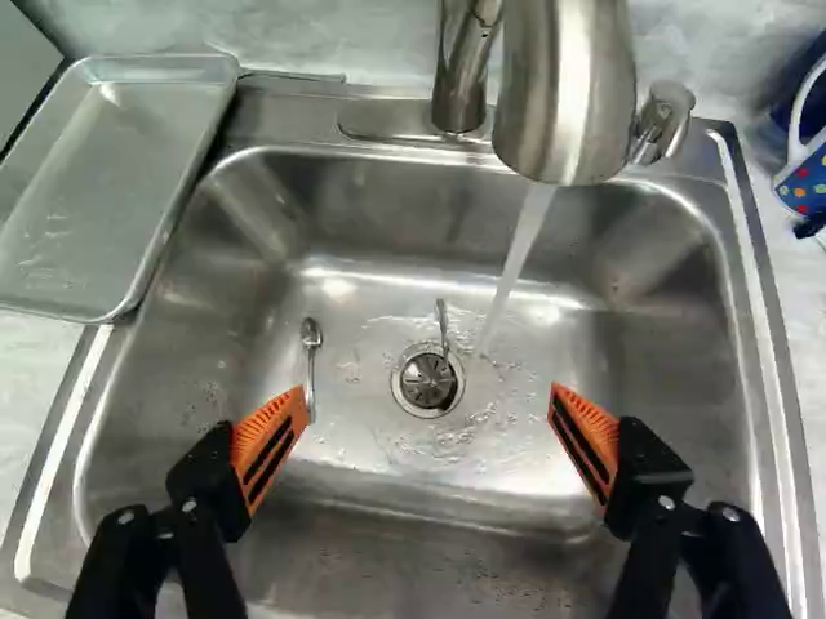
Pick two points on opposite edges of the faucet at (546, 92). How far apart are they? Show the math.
Real size ≈ 23.7 cm
Endpoints: (433, 92), (691, 92)
Apparent size = 691 - 433 = 258 px
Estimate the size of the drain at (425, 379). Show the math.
Real size ≈ 10.6 cm
Endpoints: (398, 363), (459, 400)
Apparent size = sqrt((459 - 398)^2 + (400 - 363)^2) = 71 px
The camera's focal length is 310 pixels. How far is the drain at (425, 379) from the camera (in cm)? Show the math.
Depth = focal length * real size / apparent size = 310 * 10.6 / 71 = 46.3 cm
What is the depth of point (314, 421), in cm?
44.6
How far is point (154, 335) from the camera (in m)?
0.287
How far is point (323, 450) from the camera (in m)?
0.433
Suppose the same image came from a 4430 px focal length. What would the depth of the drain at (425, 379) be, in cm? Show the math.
Depth = focal length * real size / apparent size = 4430 * 10.6 / 71 = 661.4 cm
